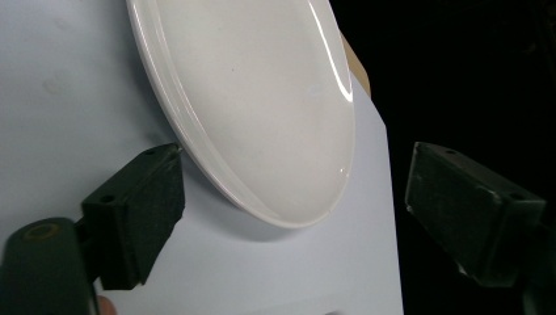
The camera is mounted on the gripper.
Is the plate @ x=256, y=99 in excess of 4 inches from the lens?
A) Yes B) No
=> A) Yes
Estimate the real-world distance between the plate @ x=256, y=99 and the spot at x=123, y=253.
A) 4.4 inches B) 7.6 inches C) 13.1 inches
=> A) 4.4 inches
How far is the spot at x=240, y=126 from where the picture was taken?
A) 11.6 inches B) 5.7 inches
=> B) 5.7 inches
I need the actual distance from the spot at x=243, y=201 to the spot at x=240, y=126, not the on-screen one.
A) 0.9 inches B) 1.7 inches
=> B) 1.7 inches
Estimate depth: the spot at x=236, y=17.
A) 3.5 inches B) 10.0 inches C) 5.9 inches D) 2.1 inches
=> C) 5.9 inches
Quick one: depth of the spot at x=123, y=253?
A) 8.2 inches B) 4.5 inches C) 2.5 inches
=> C) 2.5 inches
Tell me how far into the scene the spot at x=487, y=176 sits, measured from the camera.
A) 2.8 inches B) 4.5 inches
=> A) 2.8 inches
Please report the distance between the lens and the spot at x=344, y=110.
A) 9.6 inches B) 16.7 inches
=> A) 9.6 inches
